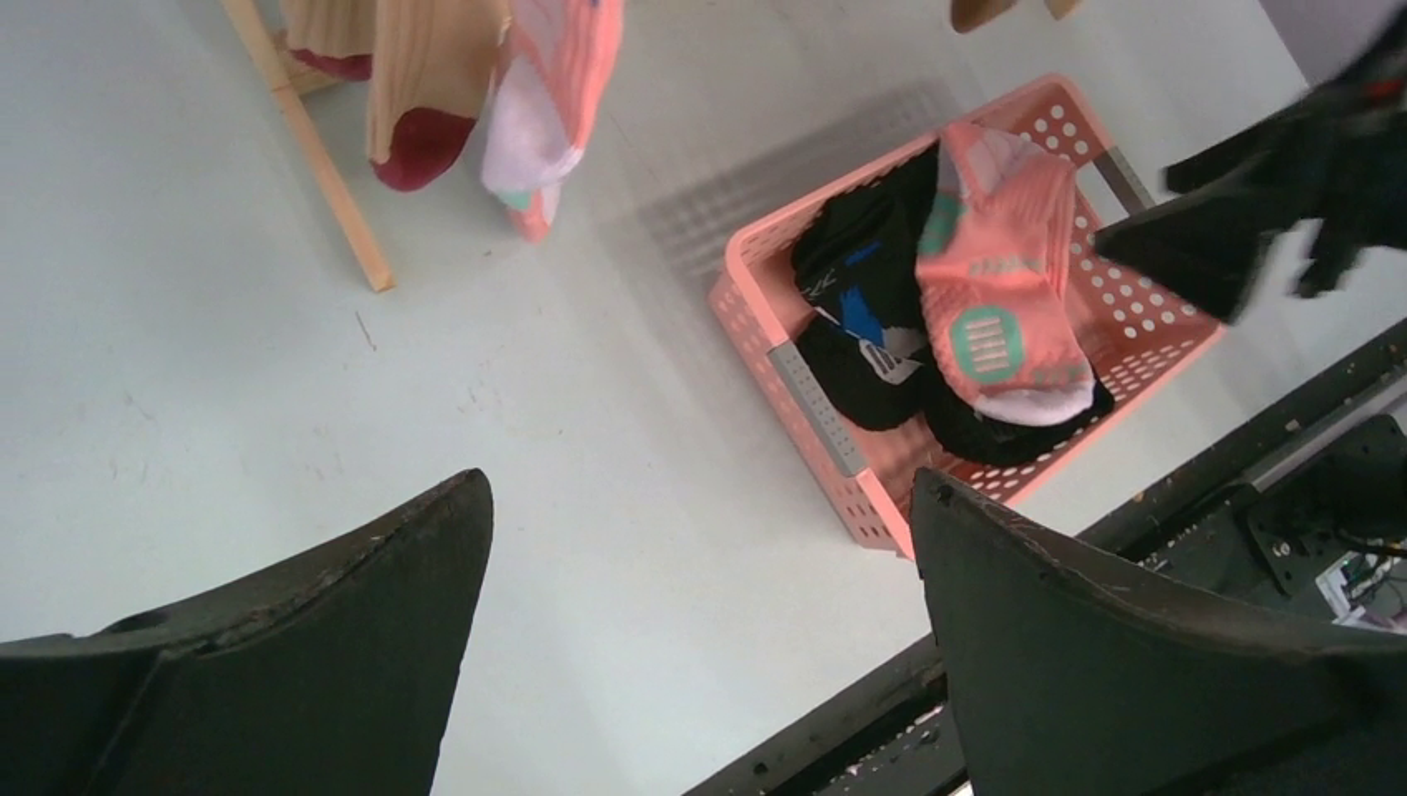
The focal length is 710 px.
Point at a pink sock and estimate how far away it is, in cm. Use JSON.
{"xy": [1009, 355], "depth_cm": 45.1}
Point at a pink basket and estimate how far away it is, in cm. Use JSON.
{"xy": [1145, 332], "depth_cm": 50.5}
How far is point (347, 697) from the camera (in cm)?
8.9
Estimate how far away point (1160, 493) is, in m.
0.535
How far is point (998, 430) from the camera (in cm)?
44.0
